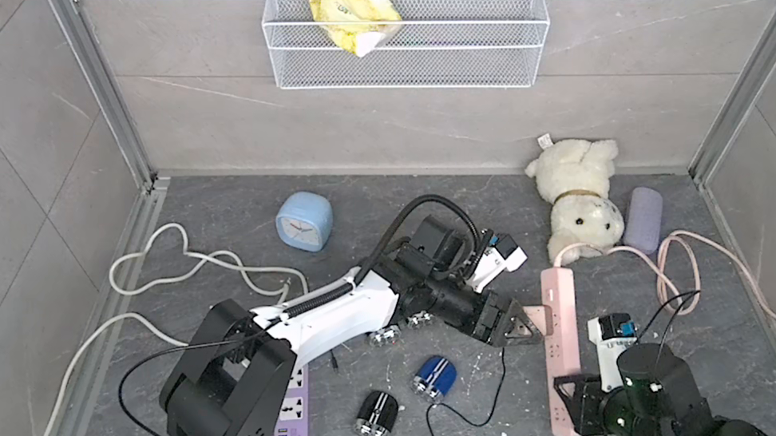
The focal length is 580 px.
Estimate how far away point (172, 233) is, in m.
1.130
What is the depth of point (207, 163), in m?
1.258
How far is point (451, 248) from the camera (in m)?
0.741
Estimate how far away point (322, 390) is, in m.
0.929
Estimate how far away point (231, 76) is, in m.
1.091
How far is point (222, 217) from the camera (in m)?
1.163
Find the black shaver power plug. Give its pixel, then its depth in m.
(377, 414), 0.873 m
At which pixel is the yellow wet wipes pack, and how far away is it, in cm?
(347, 2), 87.9 cm
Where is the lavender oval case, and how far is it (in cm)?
(643, 214), 112.5 cm
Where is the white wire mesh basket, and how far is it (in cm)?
(447, 37), 90.8 cm
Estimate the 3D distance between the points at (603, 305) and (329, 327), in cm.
63.3
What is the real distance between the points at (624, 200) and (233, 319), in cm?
89.7
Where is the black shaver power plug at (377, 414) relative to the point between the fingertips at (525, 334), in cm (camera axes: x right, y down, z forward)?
-21.1, 13.0, 5.4
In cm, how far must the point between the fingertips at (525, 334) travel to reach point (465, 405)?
17.3
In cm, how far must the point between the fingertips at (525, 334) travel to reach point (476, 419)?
17.7
